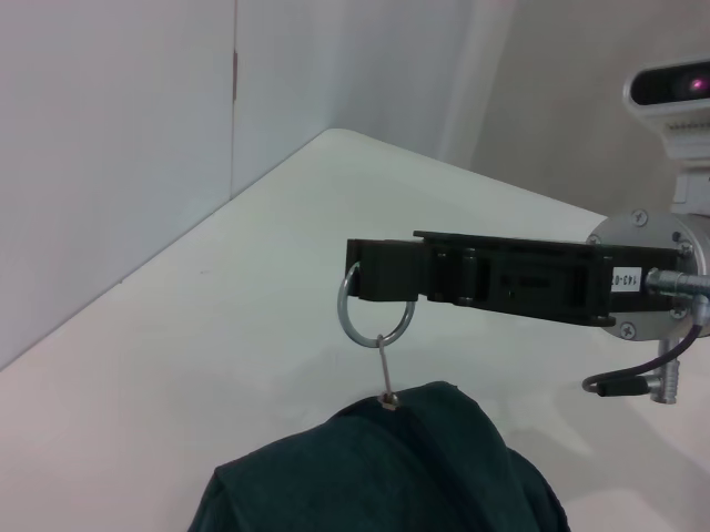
[request] How much more distant from the viewpoint is the point at (397,79) than the point at (75,259) in centimetres?
[reply] approx. 43.9 centimeters
[request] Of the point at (89,255) and the point at (284,55), which lies nearer to the camera?
[reply] the point at (89,255)
[request] The point at (534,115) farther than the point at (306,349) by in centimetres?
[reply] approx. 92.8 centimeters
[request] how far away is the point at (164,93) from the camera in this shot
Use centimetres.
[reply] approx. 48.5 centimeters
